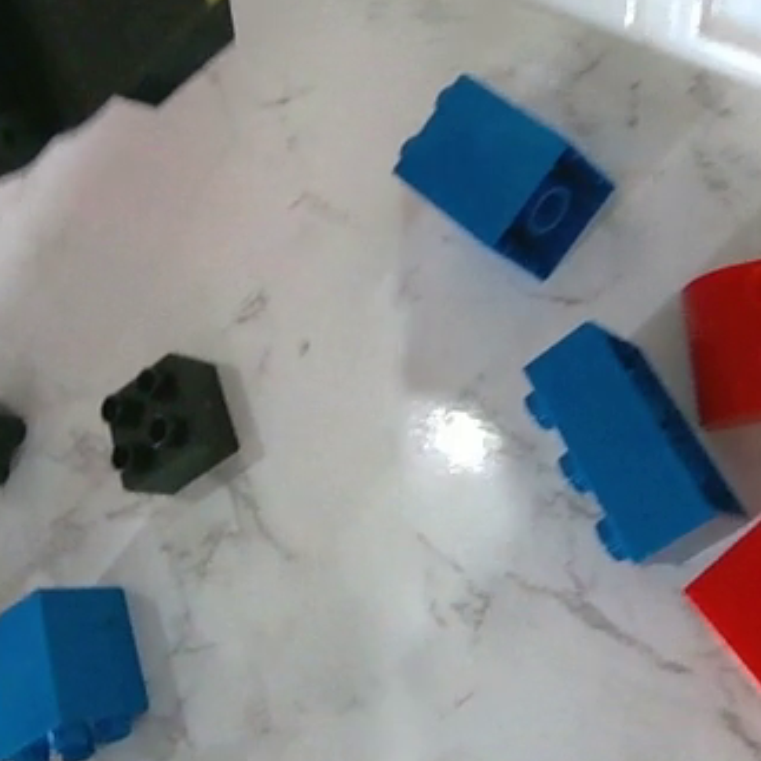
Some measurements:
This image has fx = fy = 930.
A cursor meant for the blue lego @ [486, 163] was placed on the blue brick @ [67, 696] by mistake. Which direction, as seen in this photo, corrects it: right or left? Right
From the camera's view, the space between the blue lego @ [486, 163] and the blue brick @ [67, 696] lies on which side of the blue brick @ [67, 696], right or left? Right
